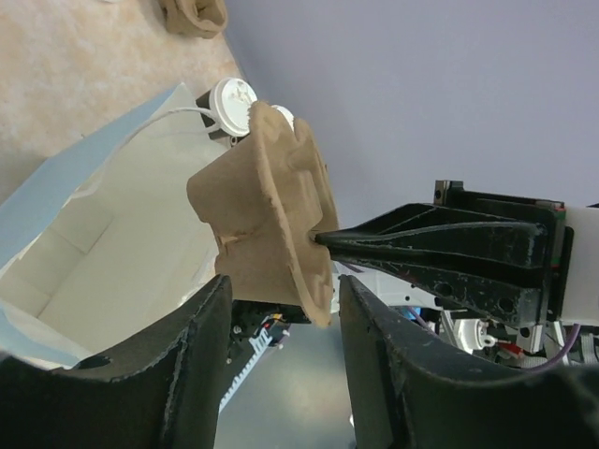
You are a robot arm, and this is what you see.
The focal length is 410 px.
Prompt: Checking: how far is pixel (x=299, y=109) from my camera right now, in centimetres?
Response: 88.4

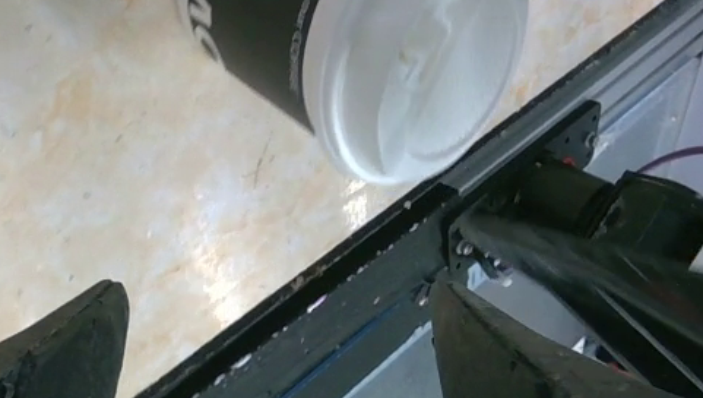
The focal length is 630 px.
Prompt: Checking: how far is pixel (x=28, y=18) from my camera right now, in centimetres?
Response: 21.7

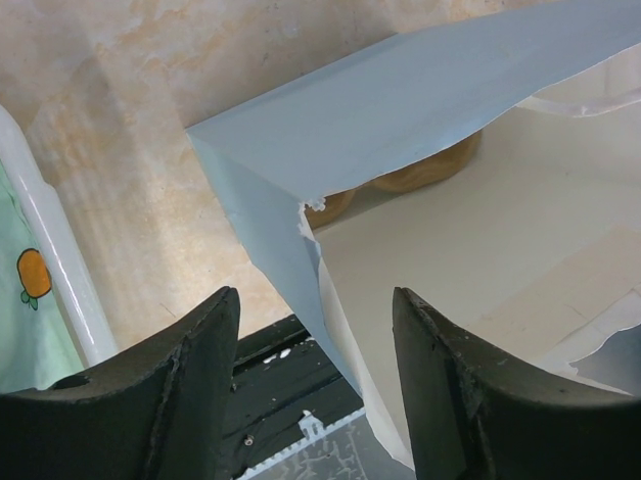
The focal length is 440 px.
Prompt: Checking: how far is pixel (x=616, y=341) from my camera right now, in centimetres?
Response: 67.7

